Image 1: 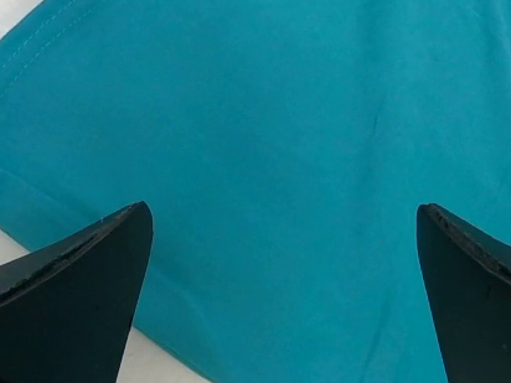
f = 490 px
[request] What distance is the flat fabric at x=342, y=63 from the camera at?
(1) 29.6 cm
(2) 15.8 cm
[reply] (1) 29.6 cm
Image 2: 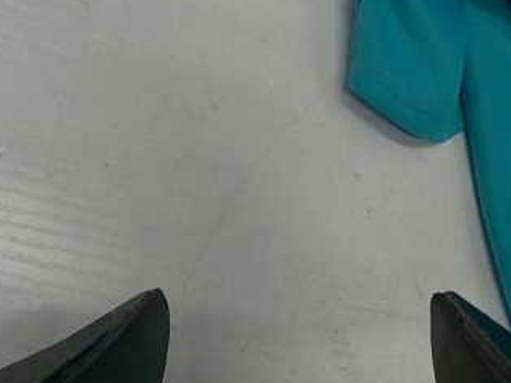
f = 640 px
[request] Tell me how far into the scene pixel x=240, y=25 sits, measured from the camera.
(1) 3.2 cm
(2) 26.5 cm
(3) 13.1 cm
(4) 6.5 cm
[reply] (2) 26.5 cm
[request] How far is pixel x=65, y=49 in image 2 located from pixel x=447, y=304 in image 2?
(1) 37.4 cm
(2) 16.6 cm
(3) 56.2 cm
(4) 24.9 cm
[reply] (2) 16.6 cm
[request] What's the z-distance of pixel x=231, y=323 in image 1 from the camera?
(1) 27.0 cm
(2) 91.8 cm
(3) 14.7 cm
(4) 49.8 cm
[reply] (1) 27.0 cm
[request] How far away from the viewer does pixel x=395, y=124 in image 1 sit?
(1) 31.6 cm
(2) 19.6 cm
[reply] (1) 31.6 cm
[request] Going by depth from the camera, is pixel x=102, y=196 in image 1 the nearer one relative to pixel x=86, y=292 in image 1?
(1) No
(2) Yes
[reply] (1) No
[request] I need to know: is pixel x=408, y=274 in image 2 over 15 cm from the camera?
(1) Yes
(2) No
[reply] (1) Yes
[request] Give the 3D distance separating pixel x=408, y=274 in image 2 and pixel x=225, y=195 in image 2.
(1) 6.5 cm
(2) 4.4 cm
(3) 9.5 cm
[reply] (3) 9.5 cm
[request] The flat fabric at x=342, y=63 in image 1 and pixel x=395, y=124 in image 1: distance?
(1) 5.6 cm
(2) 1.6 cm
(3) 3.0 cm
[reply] (1) 5.6 cm
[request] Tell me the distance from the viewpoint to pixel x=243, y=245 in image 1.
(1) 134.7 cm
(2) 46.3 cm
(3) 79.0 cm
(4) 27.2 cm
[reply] (4) 27.2 cm
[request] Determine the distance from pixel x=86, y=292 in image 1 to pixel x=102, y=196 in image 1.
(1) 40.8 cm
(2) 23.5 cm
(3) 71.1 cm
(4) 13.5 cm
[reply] (4) 13.5 cm
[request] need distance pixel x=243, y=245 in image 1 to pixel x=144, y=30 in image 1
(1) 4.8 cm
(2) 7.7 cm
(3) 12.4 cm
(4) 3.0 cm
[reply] (3) 12.4 cm
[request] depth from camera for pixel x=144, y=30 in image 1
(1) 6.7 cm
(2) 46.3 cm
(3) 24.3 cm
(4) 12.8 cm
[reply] (3) 24.3 cm
